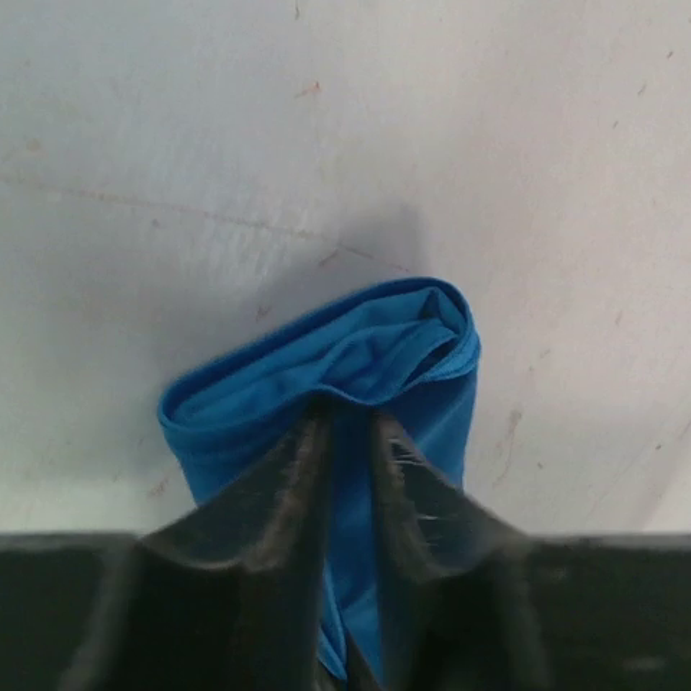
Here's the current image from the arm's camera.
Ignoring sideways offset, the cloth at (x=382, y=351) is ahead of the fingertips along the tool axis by 0.5 in.
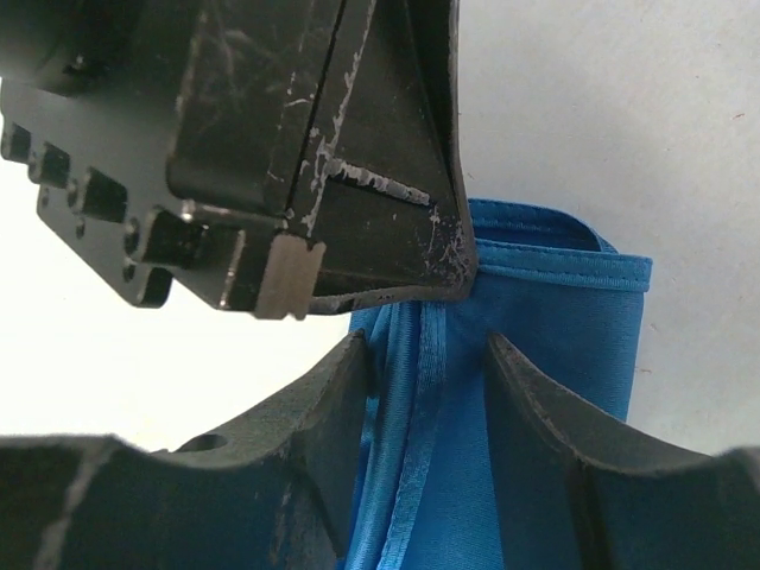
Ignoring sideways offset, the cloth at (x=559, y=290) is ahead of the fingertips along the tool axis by 0.4 in.
